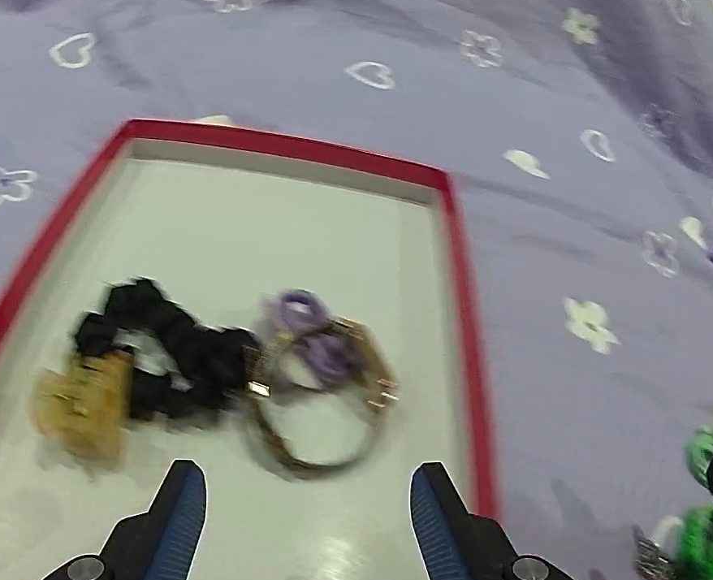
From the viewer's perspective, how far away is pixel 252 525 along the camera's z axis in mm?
170

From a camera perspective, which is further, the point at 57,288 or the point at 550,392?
the point at 550,392

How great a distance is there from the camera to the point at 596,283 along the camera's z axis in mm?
324

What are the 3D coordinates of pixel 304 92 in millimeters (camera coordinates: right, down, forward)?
(-37, -150, 357)

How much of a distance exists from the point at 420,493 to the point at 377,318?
150mm

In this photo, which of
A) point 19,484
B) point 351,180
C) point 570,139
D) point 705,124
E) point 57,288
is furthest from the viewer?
point 705,124

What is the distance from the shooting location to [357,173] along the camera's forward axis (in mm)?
317

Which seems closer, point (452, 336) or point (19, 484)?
point (19, 484)

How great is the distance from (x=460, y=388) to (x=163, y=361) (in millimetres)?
137

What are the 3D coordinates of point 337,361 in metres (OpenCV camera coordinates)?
(-0.008, 0.031, 0.215)

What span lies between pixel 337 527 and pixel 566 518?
110mm

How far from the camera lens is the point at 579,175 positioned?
40.6 cm

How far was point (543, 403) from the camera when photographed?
0.245 m

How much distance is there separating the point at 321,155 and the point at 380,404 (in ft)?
0.561

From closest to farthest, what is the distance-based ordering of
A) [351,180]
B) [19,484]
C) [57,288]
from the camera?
[19,484] → [57,288] → [351,180]

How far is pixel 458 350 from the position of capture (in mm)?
251

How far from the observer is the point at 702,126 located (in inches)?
19.53

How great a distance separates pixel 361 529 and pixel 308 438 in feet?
0.145

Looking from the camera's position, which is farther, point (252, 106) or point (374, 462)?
point (252, 106)

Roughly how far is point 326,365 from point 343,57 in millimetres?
288

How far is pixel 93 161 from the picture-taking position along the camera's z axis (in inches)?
9.85

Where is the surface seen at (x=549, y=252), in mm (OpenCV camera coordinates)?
(133, -28, 329)

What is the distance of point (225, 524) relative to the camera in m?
0.167
